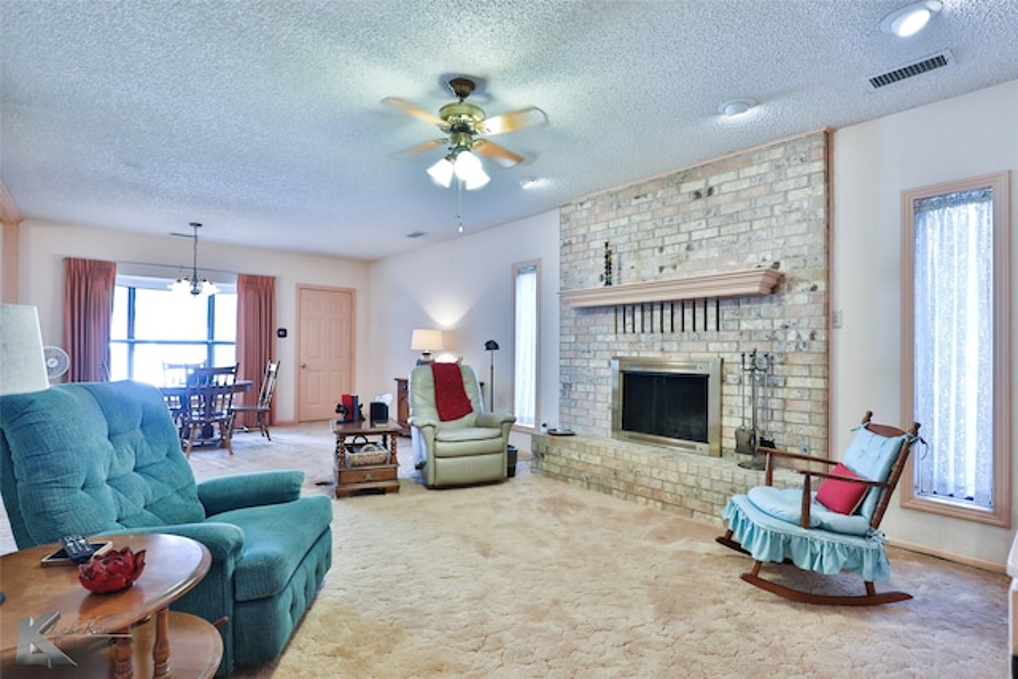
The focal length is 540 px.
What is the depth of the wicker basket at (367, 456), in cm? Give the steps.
Endpoints: (345, 456), (389, 453)
Physical size ≈ 35.1 cm
Apparent size = sqrt((389 - 345)^2 + (456 - 453)^2) = 44 px
Distance = focal length * physical size / apparent size = 540 * 35.1 / 44 = 430.8 cm
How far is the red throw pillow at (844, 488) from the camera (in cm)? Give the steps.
Endpoints: (855, 472), (829, 510)
Physical size ≈ 22.8 cm
Apparent size = sqrt((855 - 829)^2 + (510 - 472)^2) = 46 px
Distance = focal length * physical size / apparent size = 540 * 22.8 / 46 = 267.7 cm
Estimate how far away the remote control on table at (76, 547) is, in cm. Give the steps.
Endpoints: (63, 549), (94, 549)
Physical size ≈ 8.5 cm
Apparent size = 94 - 63 = 31 px
Distance = focal length * physical size / apparent size = 540 * 8.5 / 31 = 148.1 cm
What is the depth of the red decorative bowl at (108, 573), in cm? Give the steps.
Endpoints: (78, 578), (145, 555)
Physical size ≈ 16.9 cm
Apparent size = sqrt((145 - 78)^2 + (578 - 555)^2) = 71 px
Distance = focal length * physical size / apparent size = 540 * 16.9 / 71 = 128.5 cm
